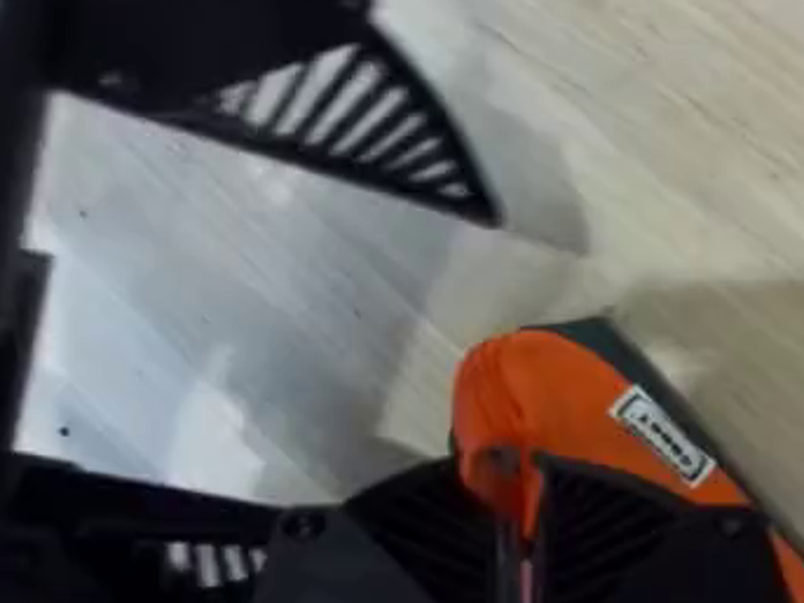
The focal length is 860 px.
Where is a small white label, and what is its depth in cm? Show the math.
Pixel: (638, 411)
Opposite edges: (622, 398), (704, 479)
Size in the image = sqrt((704 - 622)**2 + (479 - 398)**2) = 115 px
Real size ~ 3.5 cm
Depth = focal length * real size / size in the image = 860 * 3.5 / 115 = 26.2 cm
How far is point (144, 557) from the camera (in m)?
0.21
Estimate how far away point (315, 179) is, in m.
0.35
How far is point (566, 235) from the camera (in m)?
0.33
